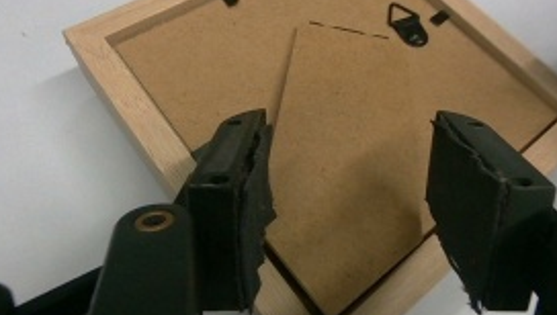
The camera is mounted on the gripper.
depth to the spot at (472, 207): 8 centimetres
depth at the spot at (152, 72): 13 centimetres
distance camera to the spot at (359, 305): 10 centimetres
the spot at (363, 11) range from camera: 15 centimetres
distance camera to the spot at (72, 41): 13 centimetres
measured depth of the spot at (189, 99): 13 centimetres
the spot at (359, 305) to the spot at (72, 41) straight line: 11 centimetres
